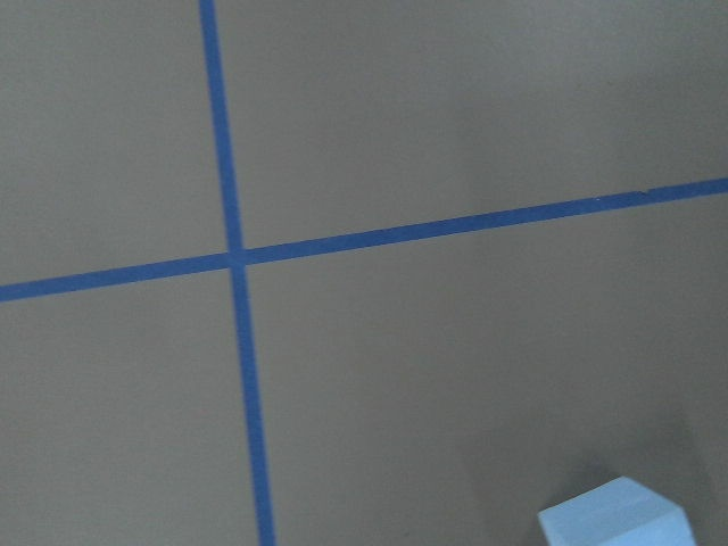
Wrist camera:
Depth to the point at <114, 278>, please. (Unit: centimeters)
32.9 cm
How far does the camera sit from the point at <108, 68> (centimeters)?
33.8 cm
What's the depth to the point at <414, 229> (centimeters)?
34.1 cm
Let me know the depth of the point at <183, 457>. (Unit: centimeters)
32.3 cm
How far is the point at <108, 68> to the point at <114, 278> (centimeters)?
13.5 cm
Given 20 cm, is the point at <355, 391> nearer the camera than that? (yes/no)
no
